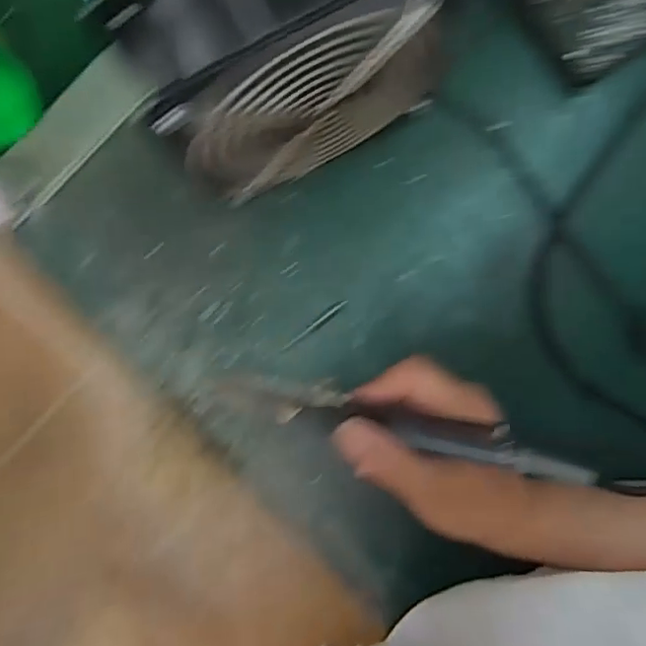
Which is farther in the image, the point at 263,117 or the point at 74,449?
the point at 74,449

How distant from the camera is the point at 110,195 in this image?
380 millimetres

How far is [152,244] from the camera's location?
1.238 ft

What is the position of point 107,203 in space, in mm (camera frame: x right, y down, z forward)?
(-140, -78, 380)

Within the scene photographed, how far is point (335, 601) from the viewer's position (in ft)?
1.112

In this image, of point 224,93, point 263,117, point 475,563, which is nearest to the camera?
point 224,93

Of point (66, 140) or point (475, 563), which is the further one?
point (66, 140)

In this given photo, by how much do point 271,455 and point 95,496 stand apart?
0.113 m

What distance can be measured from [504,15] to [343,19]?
186 millimetres

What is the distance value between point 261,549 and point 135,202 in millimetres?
233

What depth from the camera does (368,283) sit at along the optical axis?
359mm

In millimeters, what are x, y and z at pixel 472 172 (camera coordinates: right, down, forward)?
(94, -95, 356)

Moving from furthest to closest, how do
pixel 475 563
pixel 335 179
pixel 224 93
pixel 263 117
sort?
pixel 335 179 → pixel 475 563 → pixel 263 117 → pixel 224 93

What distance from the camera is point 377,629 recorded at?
334 mm

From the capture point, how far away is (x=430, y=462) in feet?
0.928

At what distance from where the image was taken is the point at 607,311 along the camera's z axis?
1.146 ft

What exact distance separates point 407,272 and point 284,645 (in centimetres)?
23.3

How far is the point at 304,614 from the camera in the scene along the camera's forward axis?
0.339 meters

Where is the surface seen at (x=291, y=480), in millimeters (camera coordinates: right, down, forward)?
(-19, 97, 355)

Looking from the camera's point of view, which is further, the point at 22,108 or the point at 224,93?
the point at 22,108

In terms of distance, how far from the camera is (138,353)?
1.208 ft

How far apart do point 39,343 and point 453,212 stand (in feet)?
0.901

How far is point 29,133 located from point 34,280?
0.319ft
